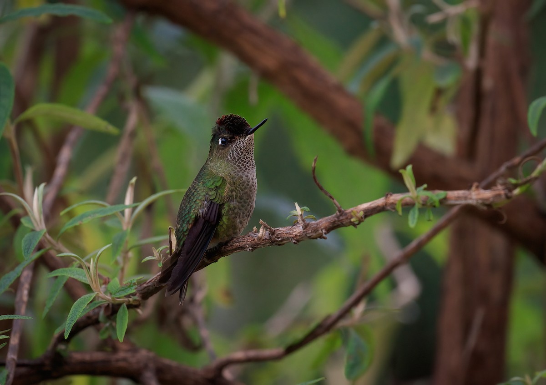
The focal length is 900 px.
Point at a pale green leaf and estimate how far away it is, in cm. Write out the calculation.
Location: (413, 108)
Endpoints: (402, 164), (422, 60)
Apparent size = √((422 - 402)² + (164 - 60)²) = 106 px
True size ≈ 6.8 cm
Distance from the camera = focal length × true size / apparent size = 900 × 6.8 / 106 = 57.7 cm
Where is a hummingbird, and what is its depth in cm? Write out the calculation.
Location: (213, 200)
Endpoints: (171, 294), (248, 123)
Apparent size = √((248 - 171)² + (294 - 123)²) = 188 px
True size ≈ 8.7 cm
Distance from the camera = focal length × true size / apparent size = 900 × 8.7 / 188 = 41.6 cm
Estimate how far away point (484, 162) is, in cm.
64.6
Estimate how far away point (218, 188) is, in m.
0.42
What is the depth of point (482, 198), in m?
0.34
